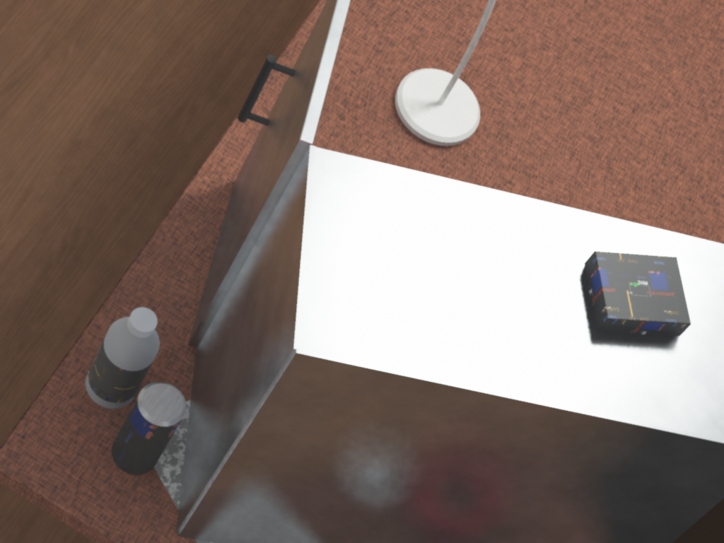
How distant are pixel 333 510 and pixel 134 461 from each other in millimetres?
232

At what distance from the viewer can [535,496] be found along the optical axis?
7.005 feet

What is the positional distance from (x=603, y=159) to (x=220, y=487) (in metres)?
0.835

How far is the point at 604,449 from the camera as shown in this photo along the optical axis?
203.7cm

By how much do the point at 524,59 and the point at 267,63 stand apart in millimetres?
601

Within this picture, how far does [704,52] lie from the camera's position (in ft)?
9.499

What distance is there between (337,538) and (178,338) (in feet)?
1.041

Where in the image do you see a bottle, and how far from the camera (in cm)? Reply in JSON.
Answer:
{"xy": [124, 359], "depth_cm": 222.3}

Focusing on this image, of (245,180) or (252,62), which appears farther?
(252,62)

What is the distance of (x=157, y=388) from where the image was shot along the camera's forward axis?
219.4 cm

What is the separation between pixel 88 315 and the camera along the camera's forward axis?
3.287 m

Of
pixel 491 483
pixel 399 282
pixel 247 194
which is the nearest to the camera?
pixel 399 282

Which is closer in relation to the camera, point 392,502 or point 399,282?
point 399,282

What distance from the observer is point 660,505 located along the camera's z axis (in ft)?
7.014

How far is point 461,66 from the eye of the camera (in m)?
2.599

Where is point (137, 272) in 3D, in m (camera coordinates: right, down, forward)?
(-0.263, 0.001, 2.416)

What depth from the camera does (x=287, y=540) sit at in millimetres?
2259

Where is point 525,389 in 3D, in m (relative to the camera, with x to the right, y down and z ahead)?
(0.156, 0.113, 1.968)
